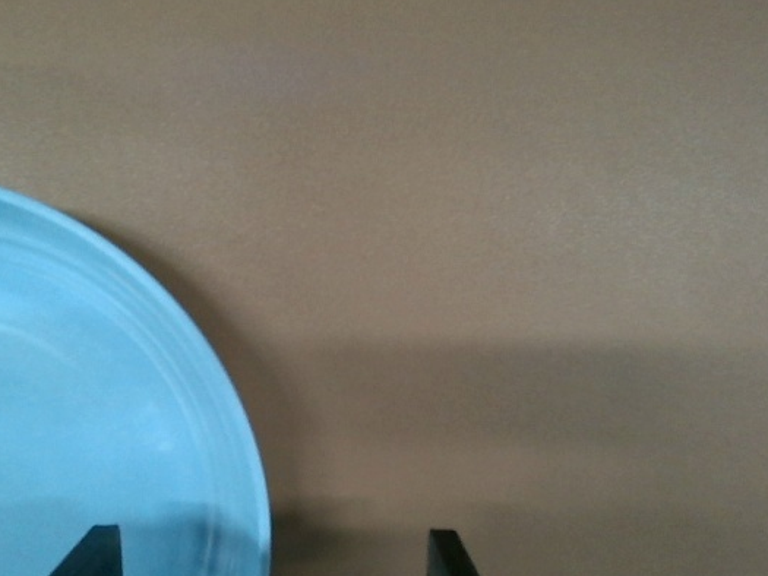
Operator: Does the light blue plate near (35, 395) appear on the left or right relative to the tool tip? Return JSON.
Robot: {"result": "left"}
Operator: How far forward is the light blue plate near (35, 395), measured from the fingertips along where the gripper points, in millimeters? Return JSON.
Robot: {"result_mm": 10}
